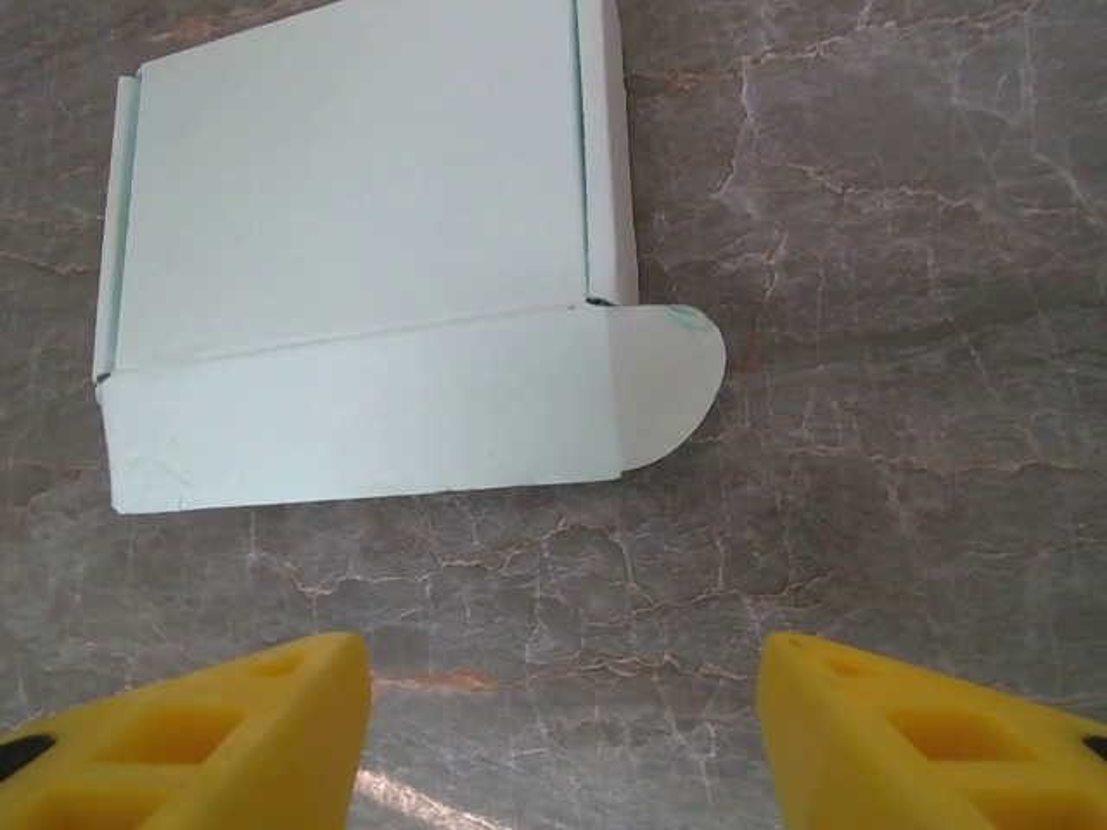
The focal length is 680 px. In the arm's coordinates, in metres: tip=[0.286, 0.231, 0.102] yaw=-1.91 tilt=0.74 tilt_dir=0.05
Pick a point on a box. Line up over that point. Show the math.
Box: pixel (346, 208)
Spot straight below the gripper: (671, 616)
Offset right in the picture ≈ -0.073 m
Offset up in the picture ≈ 0.104 m
Picture right, in the arm's axes = (cos(yaw), sin(yaw)) = (cos(-1.91), sin(-1.91)) = (-0.333, -0.943)
Picture up, in the arm's axes = (-sin(yaw), cos(yaw)) = (0.943, -0.333)
Move = offset right × picture right + offset up × picture up = -0.073 × (-0.333, -0.943) + 0.104 × (0.943, -0.333) = (0.122, 0.034) m
Target = tip + move = (0.286, 0.231) + (0.122, 0.034) = (0.408, 0.265) m
Distance to move = √(0.122² + 0.034²) = 0.127 m
Lined up before the move (within 0.02 m)? 0.127 ≥ 0.02, so no
